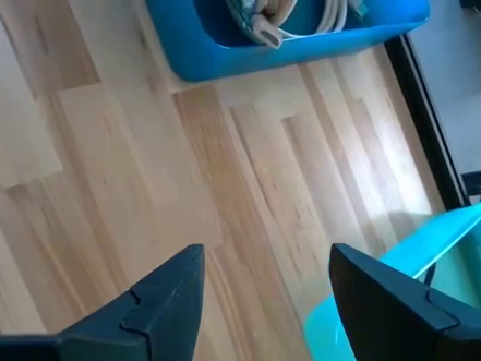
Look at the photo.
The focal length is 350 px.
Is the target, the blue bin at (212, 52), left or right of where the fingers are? left
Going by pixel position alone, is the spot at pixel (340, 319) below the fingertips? yes
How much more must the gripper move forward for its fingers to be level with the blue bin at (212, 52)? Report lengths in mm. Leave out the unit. 140
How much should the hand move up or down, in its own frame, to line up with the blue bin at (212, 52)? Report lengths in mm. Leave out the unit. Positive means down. -62
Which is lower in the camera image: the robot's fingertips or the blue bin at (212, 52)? the robot's fingertips
